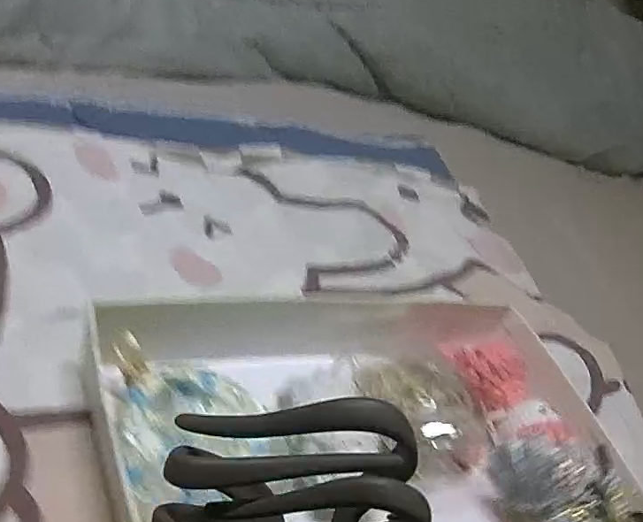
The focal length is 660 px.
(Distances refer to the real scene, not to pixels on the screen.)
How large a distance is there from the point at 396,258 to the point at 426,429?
226mm

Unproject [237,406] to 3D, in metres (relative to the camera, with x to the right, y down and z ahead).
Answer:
(-0.043, 0.074, 0.330)

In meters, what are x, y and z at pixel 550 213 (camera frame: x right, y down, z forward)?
(0.296, -0.071, 0.828)

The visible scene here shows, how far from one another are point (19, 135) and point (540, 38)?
87.2 cm

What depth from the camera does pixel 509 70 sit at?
963 mm

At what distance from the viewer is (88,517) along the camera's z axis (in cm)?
28.3

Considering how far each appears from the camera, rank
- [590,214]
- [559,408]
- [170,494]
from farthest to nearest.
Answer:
[590,214]
[559,408]
[170,494]

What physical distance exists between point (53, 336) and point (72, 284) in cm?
4.9

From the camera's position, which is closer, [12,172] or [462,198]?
[12,172]

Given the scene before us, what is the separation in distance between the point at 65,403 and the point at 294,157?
355 millimetres

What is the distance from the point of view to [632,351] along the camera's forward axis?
0.65 meters

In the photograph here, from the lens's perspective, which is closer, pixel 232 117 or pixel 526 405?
pixel 526 405

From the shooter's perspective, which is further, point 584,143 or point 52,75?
point 584,143

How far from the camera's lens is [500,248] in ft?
2.12

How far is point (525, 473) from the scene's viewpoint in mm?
361

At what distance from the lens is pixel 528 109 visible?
0.97 m

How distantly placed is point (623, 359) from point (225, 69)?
539 millimetres

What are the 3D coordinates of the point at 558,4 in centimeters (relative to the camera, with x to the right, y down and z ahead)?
(43.5, -49.7, 111.8)

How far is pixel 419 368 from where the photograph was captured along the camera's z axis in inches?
15.81

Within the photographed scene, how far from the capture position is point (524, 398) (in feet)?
1.39

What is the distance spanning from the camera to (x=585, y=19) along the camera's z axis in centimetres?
111.5

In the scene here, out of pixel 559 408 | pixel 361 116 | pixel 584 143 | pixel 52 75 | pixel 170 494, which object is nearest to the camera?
pixel 170 494

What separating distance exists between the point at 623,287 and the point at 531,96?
35.8cm
